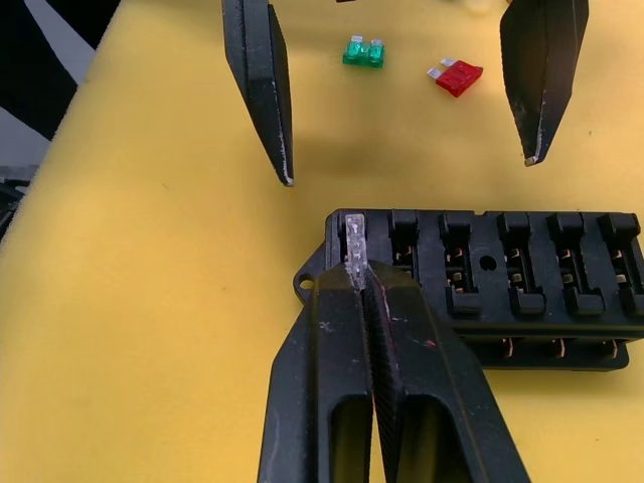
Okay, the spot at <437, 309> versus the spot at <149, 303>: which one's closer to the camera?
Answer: spot at <437, 309>
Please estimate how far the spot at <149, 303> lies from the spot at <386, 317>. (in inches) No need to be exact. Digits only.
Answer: 4
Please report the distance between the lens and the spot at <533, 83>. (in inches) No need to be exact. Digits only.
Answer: 4
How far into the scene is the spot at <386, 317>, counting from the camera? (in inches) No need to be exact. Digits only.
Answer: 3
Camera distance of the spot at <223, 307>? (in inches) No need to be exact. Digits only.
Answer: 5
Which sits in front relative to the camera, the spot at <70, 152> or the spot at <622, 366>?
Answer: spot at <622, 366>
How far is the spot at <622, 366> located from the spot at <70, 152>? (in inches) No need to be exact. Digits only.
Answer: 8
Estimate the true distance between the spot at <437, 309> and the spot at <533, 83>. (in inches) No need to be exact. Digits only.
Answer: 3
